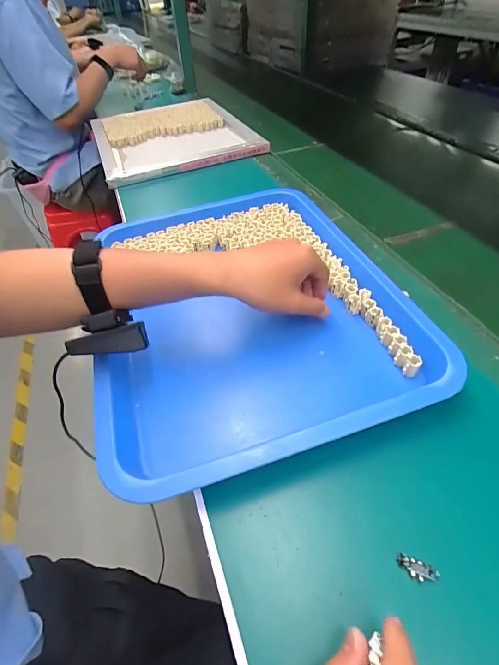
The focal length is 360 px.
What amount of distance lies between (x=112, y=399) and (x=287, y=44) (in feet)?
5.692

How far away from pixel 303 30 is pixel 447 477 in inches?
55.77

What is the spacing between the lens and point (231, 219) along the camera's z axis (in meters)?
0.572

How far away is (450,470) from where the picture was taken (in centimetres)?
33.0

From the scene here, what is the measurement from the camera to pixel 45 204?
4.432ft

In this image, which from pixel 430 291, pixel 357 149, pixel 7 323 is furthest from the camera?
pixel 357 149

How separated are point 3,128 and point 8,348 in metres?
0.729

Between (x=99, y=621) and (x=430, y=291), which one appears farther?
(x=430, y=291)

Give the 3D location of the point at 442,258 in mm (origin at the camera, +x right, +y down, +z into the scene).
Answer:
(289, -113, 534)

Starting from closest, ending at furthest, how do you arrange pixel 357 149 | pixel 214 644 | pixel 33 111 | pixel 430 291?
pixel 214 644 → pixel 430 291 → pixel 33 111 → pixel 357 149

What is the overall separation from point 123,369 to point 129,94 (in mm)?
1468

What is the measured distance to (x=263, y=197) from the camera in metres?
0.593

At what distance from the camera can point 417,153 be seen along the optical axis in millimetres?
1217

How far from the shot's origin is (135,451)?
13.61 inches

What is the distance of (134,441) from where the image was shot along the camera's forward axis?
0.351 meters

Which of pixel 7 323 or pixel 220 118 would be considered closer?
pixel 7 323

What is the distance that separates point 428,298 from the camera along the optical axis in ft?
1.484

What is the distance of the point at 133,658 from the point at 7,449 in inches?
40.24

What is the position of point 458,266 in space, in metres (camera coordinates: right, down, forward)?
(0.306, -0.098, 0.523)

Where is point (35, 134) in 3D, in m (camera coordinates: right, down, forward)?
(-0.701, -0.652, 1.140)

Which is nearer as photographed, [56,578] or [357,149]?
[56,578]

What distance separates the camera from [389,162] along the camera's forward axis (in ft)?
4.159

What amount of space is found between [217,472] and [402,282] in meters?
0.341
